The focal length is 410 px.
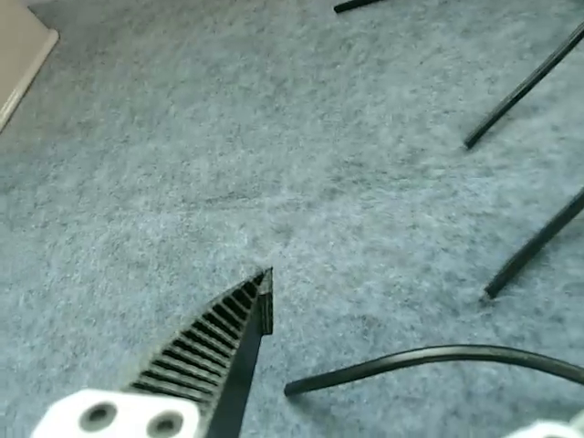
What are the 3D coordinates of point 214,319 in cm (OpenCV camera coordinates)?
(-1.8, 2.8, 10.9)

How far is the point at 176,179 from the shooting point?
24.3 centimetres

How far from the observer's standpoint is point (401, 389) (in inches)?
6.36

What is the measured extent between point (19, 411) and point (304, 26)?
0.27 m

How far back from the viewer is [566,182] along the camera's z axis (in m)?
0.18

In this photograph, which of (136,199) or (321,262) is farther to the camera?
(136,199)

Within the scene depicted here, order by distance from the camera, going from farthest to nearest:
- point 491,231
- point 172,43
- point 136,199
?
point 172,43 > point 136,199 > point 491,231

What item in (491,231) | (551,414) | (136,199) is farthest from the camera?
(136,199)

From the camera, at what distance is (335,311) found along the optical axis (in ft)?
0.60

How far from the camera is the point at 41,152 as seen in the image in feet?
0.98

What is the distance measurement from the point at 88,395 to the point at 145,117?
23.3 centimetres

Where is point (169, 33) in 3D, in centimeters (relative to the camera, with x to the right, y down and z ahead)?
(-8.9, -13.9, 32.0)

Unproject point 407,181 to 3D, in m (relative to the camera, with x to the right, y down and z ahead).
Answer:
(0.059, -0.016, 0.201)

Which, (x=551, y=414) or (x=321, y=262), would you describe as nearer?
(x=551, y=414)

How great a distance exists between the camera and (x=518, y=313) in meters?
0.16

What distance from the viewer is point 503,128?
0.650 ft

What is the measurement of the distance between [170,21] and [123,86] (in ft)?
0.23

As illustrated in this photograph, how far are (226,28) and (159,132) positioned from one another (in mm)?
94

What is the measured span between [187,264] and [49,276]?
0.09 m

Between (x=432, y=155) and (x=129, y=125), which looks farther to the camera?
(x=129, y=125)

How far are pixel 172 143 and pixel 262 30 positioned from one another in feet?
0.33

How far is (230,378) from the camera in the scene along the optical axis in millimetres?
94

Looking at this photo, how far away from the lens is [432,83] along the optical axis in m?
0.22
